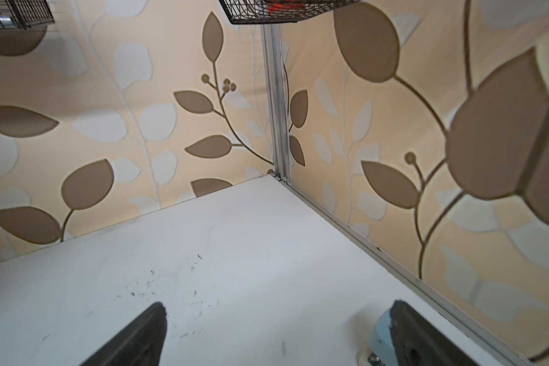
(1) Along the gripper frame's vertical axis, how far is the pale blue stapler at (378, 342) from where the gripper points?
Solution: down: 10.1 centimetres
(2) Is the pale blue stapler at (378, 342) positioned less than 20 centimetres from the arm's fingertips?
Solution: yes
